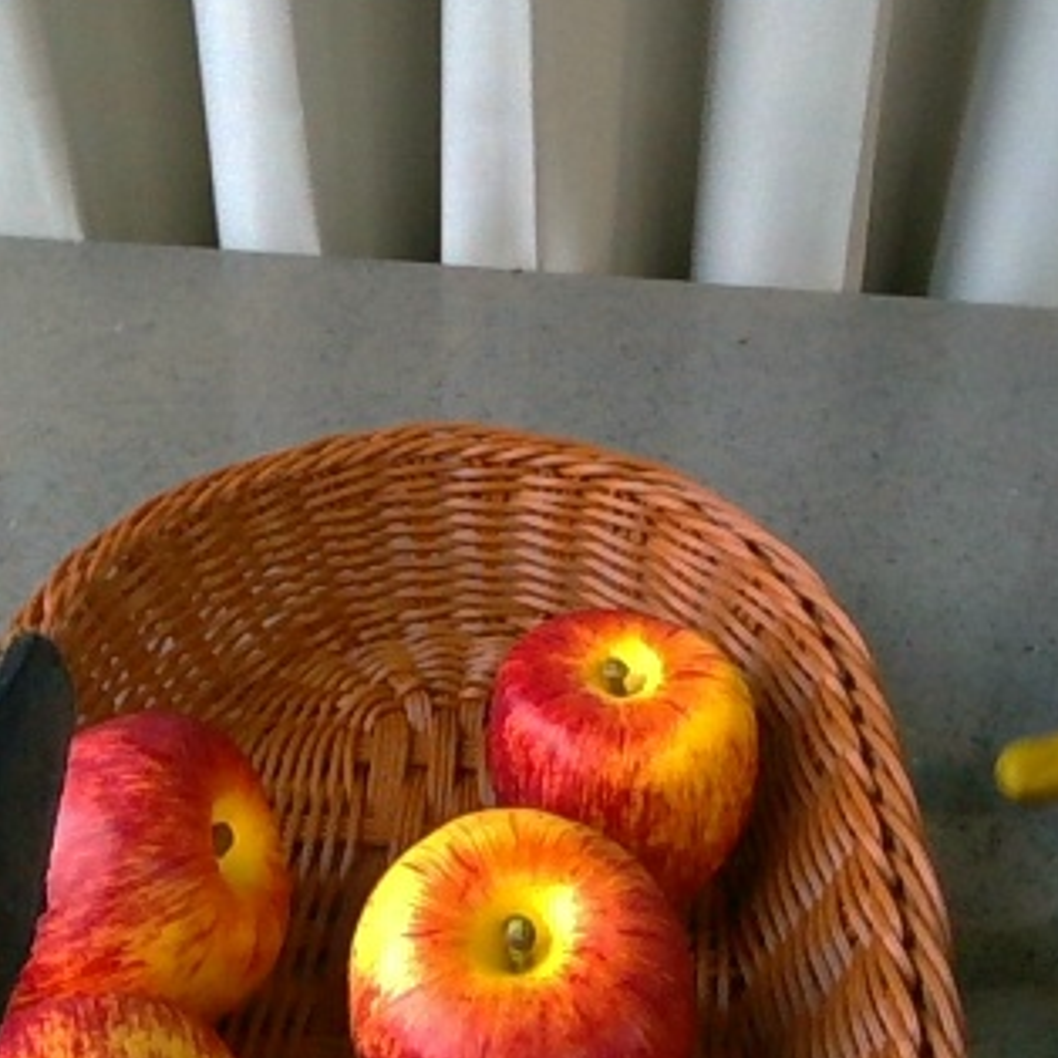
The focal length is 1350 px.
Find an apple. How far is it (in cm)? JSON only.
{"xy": [523, 995], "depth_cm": 26.1}
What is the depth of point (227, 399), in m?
0.59
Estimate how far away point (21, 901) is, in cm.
9.1
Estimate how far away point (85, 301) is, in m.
0.67
